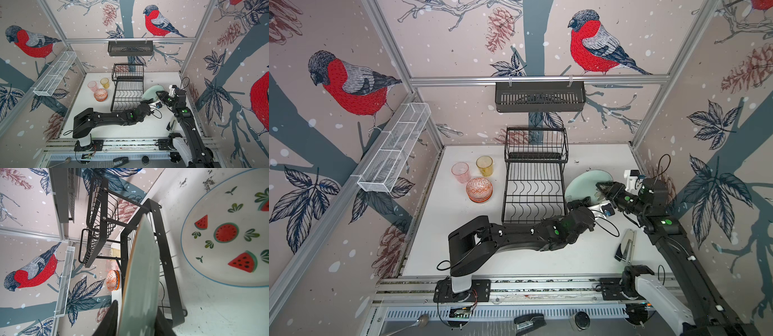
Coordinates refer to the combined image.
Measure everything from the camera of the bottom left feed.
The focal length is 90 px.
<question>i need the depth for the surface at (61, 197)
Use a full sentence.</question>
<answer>The depth of the surface at (61, 197) is 34.6 cm.</answer>
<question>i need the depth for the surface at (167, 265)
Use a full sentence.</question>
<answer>The depth of the surface at (167, 265) is 28.4 cm.</answer>
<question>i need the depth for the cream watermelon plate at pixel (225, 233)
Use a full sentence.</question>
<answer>The depth of the cream watermelon plate at pixel (225, 233) is 20.0 cm.</answer>
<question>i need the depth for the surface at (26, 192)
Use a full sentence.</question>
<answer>The depth of the surface at (26, 192) is 48.3 cm.</answer>
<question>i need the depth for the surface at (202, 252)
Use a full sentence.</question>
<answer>The depth of the surface at (202, 252) is 23.2 cm.</answer>
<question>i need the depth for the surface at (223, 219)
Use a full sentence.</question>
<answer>The depth of the surface at (223, 219) is 20.7 cm.</answer>
